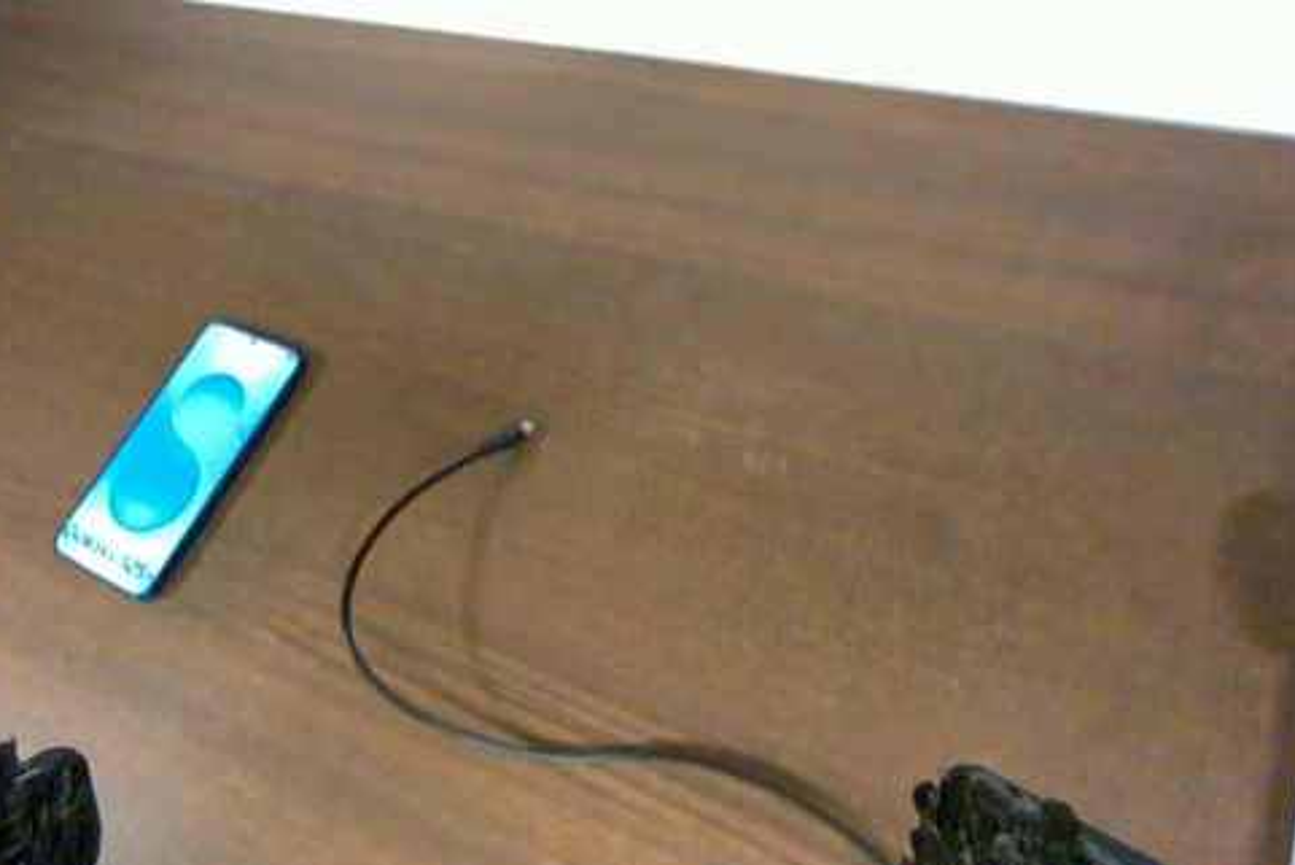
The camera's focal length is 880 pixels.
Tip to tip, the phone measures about 16 centimeters.
